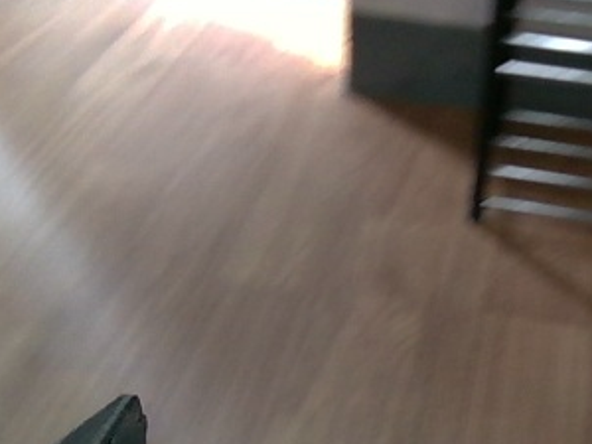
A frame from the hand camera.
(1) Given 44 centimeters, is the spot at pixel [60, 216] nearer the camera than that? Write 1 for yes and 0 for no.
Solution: 0
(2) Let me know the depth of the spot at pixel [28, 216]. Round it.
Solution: 86 centimeters
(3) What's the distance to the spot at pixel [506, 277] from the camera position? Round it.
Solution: 74 centimeters
